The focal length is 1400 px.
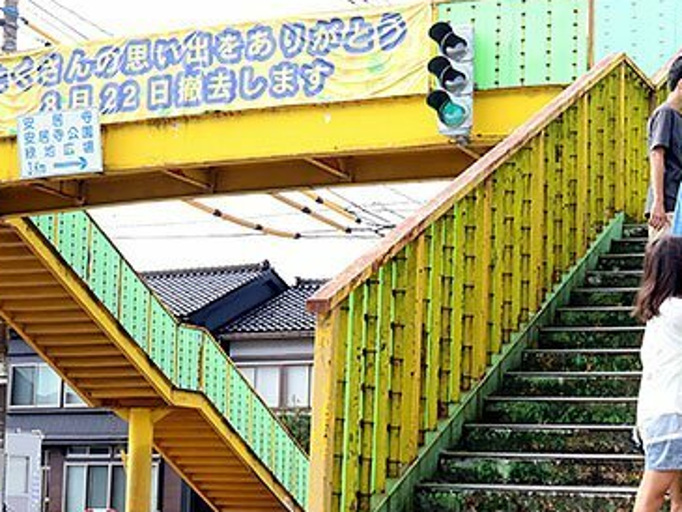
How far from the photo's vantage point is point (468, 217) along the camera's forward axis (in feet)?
26.5

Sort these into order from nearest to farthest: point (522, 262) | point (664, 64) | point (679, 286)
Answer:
point (679, 286), point (522, 262), point (664, 64)

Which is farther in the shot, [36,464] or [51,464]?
[51,464]

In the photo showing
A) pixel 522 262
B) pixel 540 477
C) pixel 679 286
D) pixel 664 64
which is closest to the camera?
pixel 679 286

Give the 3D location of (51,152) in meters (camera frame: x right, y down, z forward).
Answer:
(-3.31, -1.18, 16.21)

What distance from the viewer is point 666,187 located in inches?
339

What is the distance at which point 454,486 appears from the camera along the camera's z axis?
744 cm

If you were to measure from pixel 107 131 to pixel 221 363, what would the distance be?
717 cm

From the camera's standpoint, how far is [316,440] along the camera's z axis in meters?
6.51

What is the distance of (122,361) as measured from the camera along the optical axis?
20.5 meters

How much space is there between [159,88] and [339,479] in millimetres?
9731

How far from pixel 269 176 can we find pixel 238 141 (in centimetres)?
119

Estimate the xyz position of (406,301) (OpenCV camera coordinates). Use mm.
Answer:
(344, 241, 7336)

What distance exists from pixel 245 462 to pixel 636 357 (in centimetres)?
1549

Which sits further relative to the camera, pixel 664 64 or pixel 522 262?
pixel 664 64

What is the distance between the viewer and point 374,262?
22.7 ft

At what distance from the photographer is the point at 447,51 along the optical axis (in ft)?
46.9

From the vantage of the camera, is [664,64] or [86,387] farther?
[86,387]

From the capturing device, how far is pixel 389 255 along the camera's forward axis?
23.2 feet

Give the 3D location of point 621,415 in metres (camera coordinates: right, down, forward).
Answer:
(1.61, 0.92, 7.91)

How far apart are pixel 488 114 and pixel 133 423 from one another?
981 centimetres

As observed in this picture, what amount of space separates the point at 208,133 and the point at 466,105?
10.1ft

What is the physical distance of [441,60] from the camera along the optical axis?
46.8 feet
